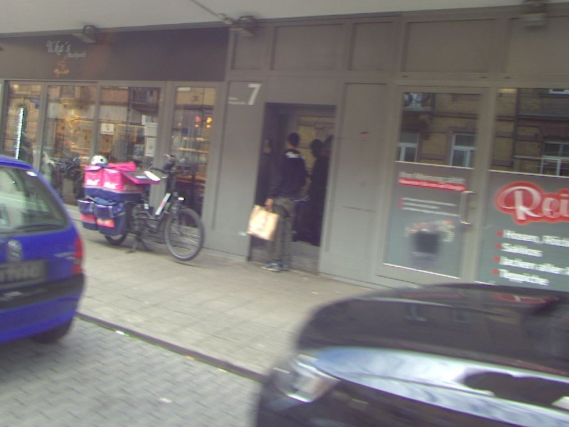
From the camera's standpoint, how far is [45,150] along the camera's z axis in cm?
1010

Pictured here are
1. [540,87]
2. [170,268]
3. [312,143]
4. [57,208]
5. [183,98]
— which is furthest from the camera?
[312,143]

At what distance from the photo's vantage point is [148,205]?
770cm

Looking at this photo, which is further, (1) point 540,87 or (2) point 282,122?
(2) point 282,122

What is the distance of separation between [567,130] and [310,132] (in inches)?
231

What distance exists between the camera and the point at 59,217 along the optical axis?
3.93 meters

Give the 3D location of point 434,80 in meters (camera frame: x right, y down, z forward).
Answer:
(1.80, -1.55, 6.75)

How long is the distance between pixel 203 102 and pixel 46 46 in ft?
12.5

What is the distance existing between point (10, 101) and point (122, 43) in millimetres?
3469

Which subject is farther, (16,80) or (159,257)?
(16,80)

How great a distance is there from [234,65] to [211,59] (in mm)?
411

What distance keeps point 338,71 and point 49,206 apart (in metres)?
4.54

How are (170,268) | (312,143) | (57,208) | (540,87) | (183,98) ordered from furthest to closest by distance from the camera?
(312,143), (183,98), (170,268), (540,87), (57,208)

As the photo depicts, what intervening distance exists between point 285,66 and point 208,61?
1290mm

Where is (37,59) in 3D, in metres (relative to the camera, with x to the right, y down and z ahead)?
(-4.74, -2.84, 9.98)

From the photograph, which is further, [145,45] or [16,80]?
[16,80]

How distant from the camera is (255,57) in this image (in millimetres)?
7893

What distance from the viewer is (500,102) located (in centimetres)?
646

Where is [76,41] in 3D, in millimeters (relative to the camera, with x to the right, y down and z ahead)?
(-3773, -2988, 9481)

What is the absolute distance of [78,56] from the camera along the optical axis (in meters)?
9.41

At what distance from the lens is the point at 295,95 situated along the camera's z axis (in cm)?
755

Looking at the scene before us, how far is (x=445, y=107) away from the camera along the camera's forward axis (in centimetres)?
1035

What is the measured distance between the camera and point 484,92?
6517 millimetres
